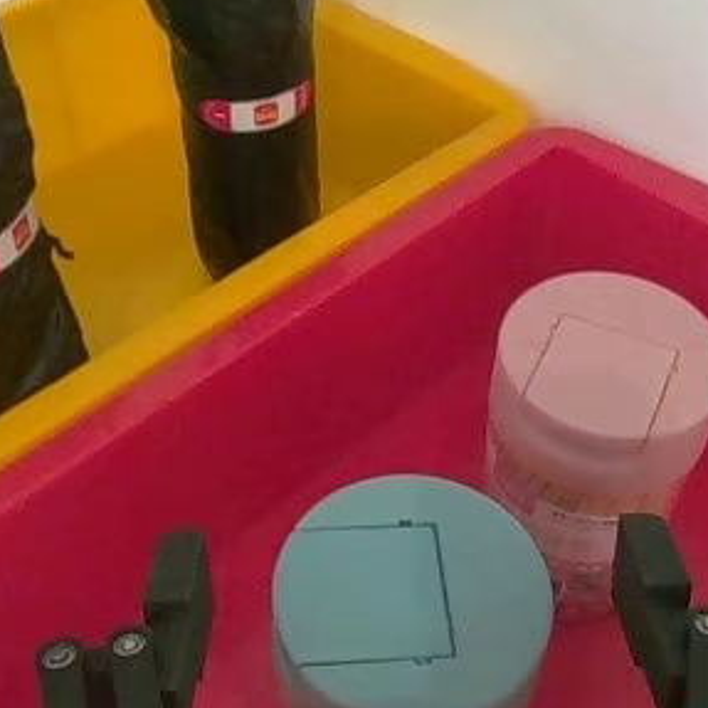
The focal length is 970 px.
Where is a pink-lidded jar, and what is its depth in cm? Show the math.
Pixel: (608, 383)
Edge pixels: (491, 408), (684, 476)
Apparent span = sqrt((684 - 491)**2 + (476 - 408)**2) = 205 px
Actual span ~ 4.4 cm
Distance = focal length * actual span / apparent span = 970 * 4.4 / 205 = 20.8 cm
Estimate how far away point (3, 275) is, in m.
0.238
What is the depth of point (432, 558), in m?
0.172
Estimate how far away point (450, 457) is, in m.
0.285
